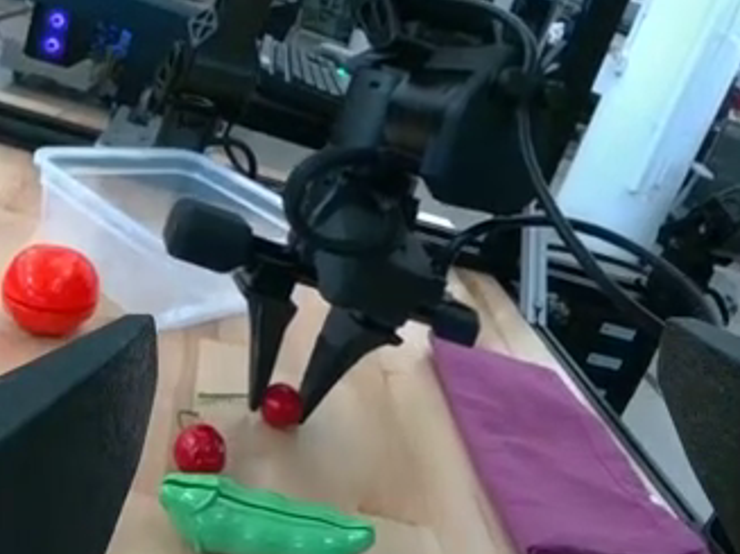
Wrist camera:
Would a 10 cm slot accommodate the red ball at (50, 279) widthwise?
Yep.
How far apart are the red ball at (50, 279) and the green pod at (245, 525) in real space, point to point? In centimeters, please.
The direct distance between the red ball at (50, 279) and the green pod at (245, 525) works out to 20.0 cm.
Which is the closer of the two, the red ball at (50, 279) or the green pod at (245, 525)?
Between the green pod at (245, 525) and the red ball at (50, 279), the nearer to the camera turns out to be the green pod.
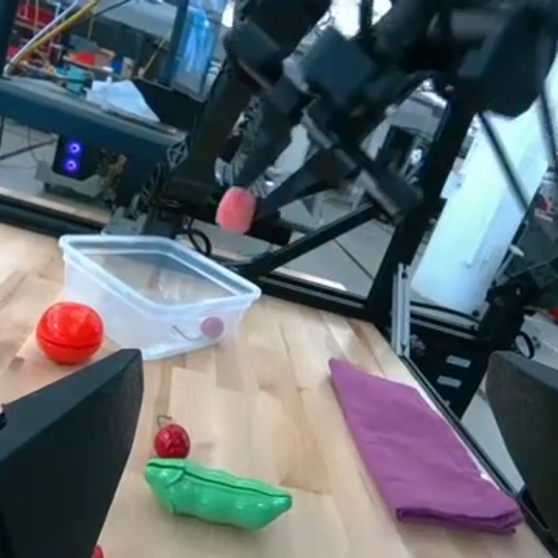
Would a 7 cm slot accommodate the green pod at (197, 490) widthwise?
Yep.
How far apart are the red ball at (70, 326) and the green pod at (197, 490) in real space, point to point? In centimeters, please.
The direct distance between the red ball at (70, 326) and the green pod at (197, 490) works out to 19.5 cm.
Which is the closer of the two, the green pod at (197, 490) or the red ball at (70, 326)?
Between the red ball at (70, 326) and the green pod at (197, 490), the nearer to the camera turns out to be the green pod.
